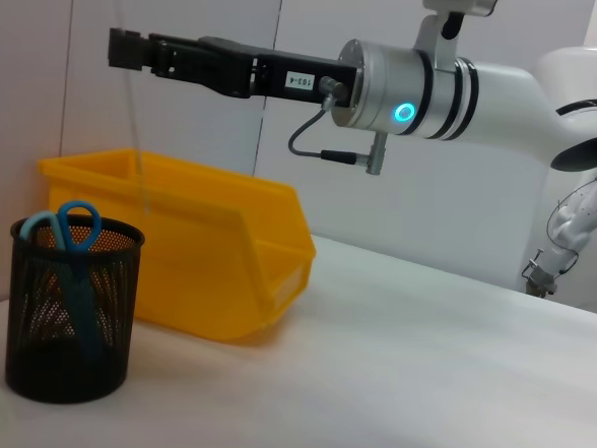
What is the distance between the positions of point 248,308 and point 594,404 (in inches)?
12.19

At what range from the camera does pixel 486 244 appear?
84.1 centimetres

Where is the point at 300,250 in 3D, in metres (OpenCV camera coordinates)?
(0.001, 0.026, 0.600)

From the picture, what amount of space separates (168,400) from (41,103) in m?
0.269

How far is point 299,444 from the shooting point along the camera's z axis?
40.3cm

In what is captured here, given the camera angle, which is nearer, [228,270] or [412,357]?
[228,270]

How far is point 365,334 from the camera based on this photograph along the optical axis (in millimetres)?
590

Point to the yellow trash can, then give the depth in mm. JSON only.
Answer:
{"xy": [233, 248], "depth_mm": 485}

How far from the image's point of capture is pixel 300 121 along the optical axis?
0.898 meters

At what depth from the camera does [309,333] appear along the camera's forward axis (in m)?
0.571

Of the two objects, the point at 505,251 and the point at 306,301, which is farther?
the point at 505,251

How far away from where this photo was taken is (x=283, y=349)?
0.528m

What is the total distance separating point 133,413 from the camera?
40.3 centimetres

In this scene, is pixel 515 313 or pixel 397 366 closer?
pixel 397 366

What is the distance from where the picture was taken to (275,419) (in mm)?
426

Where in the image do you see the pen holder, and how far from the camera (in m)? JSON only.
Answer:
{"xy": [74, 311], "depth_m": 0.387}

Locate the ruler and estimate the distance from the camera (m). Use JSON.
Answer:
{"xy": [134, 110], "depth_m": 0.635}

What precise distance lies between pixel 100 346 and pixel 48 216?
0.295 ft

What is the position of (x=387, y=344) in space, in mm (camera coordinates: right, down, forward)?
(83, 113, 578)

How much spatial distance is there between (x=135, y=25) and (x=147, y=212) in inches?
8.44

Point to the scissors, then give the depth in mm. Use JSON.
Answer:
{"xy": [70, 230], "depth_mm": 442}
